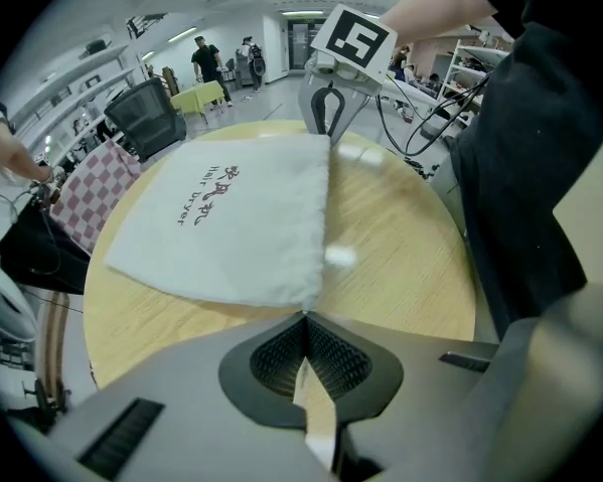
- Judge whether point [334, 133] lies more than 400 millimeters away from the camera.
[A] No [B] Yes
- A
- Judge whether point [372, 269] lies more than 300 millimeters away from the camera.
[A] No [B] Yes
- A
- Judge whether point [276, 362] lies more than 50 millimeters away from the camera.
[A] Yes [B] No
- A
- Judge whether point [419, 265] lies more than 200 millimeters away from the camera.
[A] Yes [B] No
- B
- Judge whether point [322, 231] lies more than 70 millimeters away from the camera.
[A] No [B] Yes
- B
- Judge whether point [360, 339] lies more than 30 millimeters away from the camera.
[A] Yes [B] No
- A
